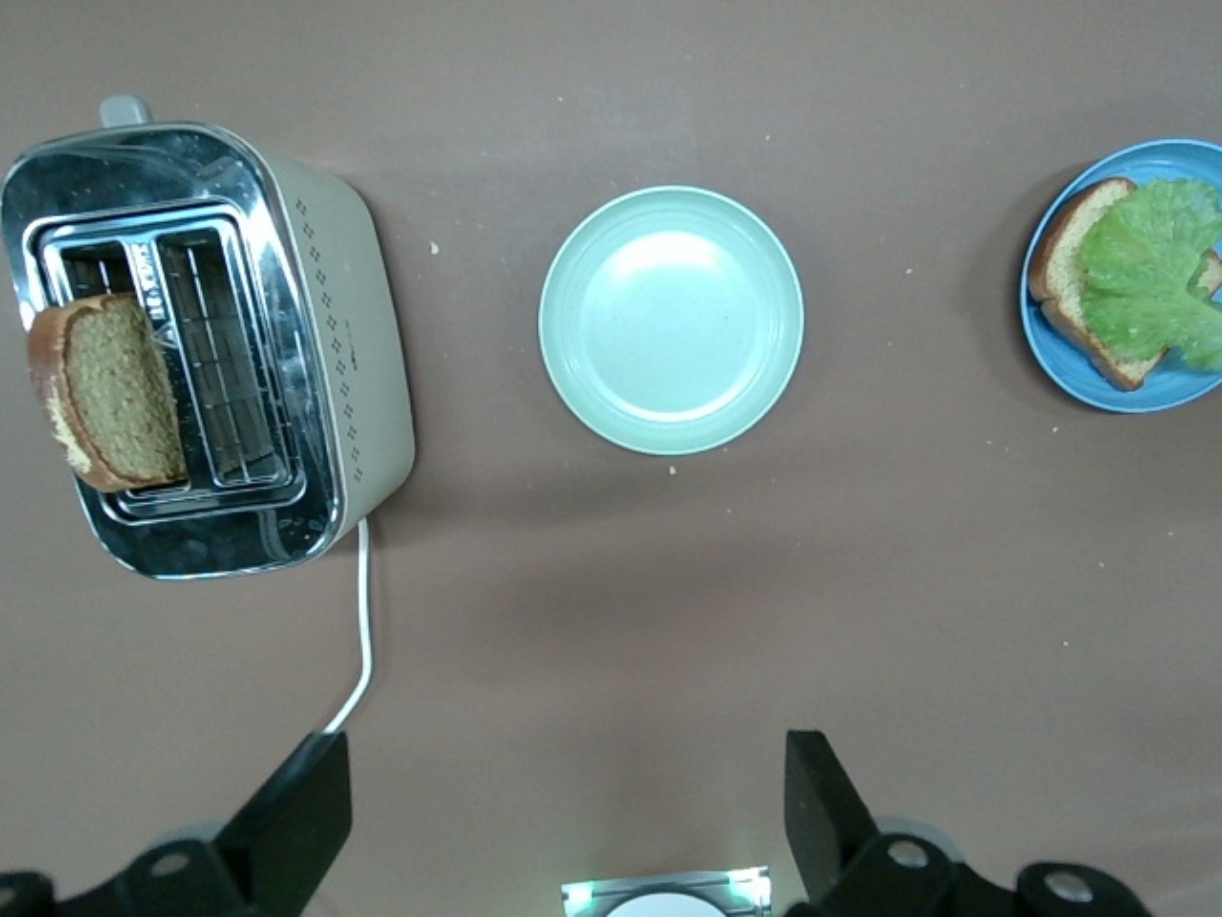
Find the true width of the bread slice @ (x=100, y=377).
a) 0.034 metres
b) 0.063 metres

b)

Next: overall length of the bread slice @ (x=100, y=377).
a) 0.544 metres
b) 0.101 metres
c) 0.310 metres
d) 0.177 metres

b)

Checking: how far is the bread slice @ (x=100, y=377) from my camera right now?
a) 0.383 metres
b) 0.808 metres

a)

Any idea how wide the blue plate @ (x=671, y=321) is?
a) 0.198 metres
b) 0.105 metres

a)

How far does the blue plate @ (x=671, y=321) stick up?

0.021 metres

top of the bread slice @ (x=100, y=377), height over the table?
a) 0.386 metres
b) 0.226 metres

b)

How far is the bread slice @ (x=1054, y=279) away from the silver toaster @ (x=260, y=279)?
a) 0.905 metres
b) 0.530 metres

b)

